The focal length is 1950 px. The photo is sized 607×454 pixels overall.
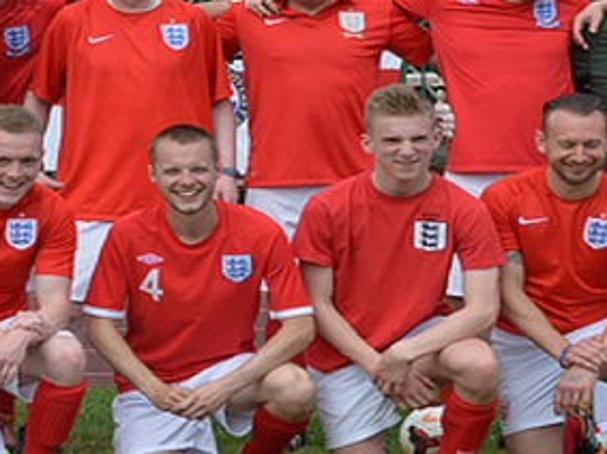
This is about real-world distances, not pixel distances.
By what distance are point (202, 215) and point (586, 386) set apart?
1.38 m

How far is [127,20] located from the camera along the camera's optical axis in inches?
291

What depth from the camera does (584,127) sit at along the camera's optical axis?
6.52 m

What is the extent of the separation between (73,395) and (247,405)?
1.91ft

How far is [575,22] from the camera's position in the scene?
24.3ft

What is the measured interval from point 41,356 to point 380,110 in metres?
1.40

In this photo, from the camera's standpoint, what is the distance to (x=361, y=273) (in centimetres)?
667

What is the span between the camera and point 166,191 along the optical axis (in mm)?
6399

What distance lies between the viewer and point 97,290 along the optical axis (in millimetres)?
6489

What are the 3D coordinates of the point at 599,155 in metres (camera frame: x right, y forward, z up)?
(0.99, 6.57, 0.24)

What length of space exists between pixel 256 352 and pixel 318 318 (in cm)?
24

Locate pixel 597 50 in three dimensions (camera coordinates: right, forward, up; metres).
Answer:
(1.12, 7.49, 0.68)

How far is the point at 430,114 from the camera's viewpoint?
6.58 m

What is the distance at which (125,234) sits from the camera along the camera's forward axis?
21.5 feet

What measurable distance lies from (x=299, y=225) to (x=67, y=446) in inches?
61.8

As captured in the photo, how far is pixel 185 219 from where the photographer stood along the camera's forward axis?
21.4 feet

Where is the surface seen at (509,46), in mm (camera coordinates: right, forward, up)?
(783, 7437, 690)

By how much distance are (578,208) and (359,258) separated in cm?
78
